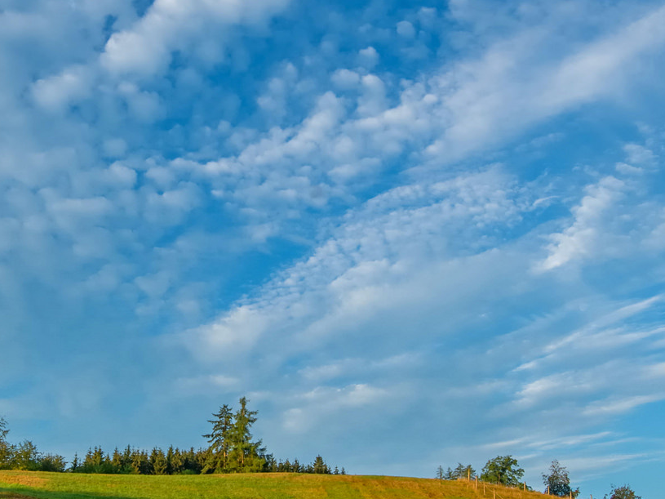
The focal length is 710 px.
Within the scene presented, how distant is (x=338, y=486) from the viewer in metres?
63.7

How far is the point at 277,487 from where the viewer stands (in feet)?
195

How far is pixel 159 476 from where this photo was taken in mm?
60603

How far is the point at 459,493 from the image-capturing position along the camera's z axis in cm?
6854
